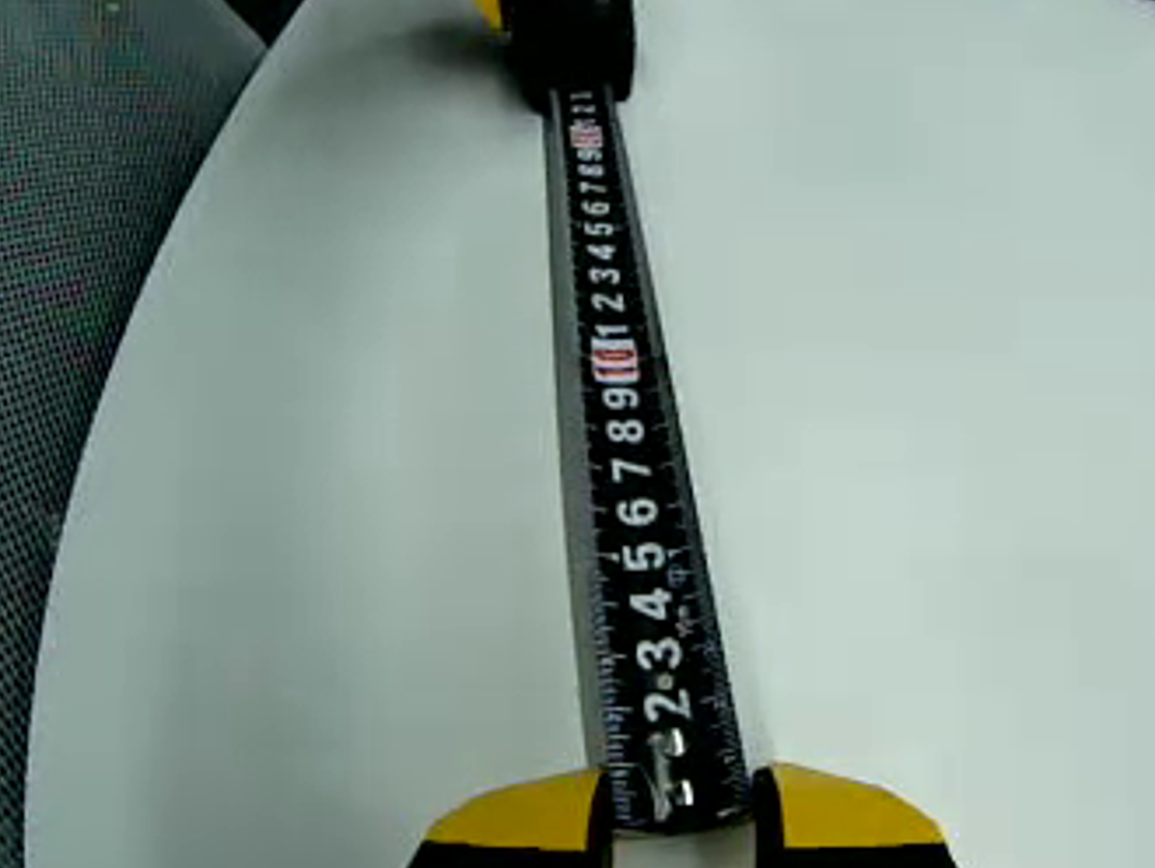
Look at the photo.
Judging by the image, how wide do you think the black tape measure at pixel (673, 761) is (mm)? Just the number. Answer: 26
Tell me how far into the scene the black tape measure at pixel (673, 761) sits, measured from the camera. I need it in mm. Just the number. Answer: 116
